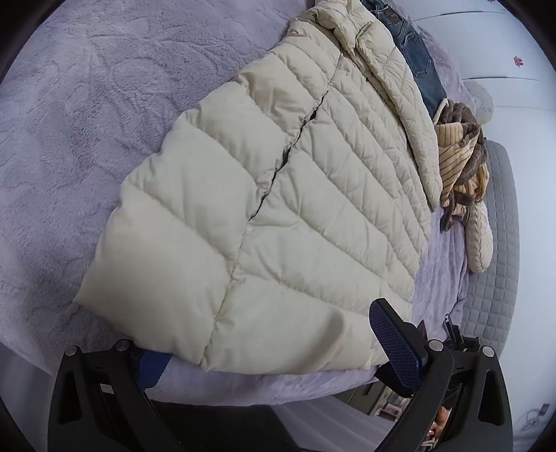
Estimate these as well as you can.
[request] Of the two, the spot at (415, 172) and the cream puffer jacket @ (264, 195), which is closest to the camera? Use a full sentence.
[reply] Depth-wise, of the spot at (415, 172) and the cream puffer jacket @ (264, 195), the nearer is the cream puffer jacket @ (264, 195).
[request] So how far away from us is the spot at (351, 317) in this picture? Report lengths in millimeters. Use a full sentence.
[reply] The spot at (351, 317) appears at a camera distance of 137 mm.
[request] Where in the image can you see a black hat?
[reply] The camera can't see the black hat from here.
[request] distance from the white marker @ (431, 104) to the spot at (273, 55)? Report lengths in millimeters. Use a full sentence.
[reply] This image doesn't seem to have a white marker in it.
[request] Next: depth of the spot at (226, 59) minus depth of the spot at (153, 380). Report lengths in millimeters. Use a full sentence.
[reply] The depth offset of the spot at (226, 59) relative to the spot at (153, 380) is 45 mm.
